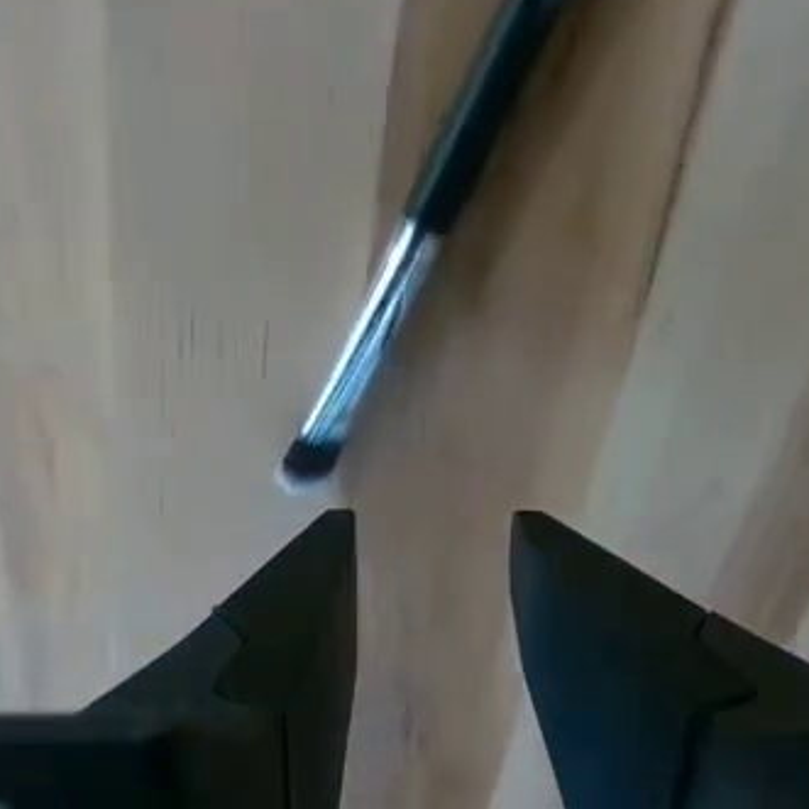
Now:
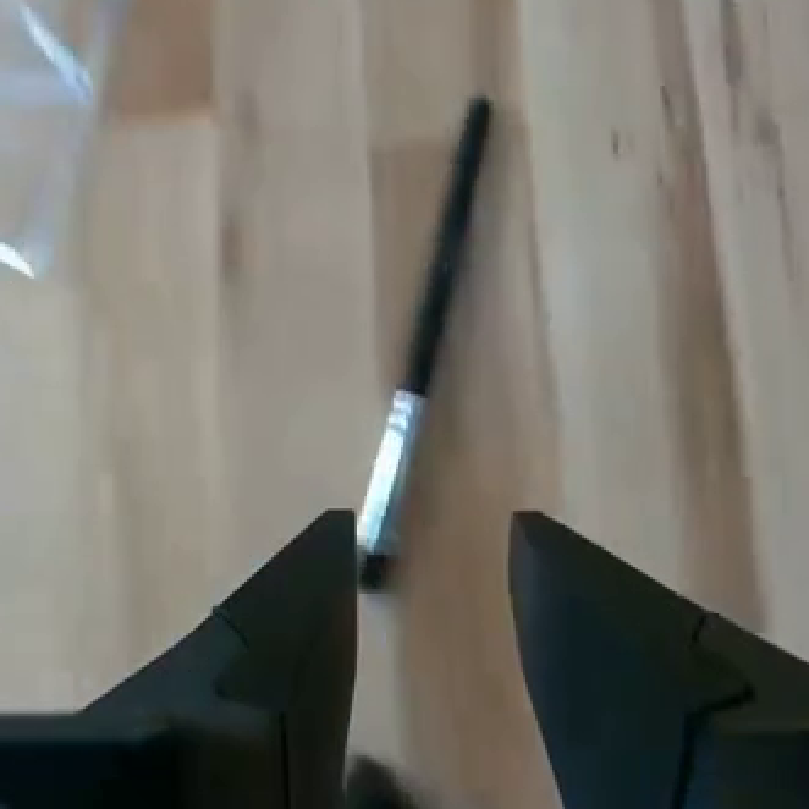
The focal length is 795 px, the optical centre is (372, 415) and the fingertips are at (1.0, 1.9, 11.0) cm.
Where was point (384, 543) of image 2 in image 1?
[340, 433]
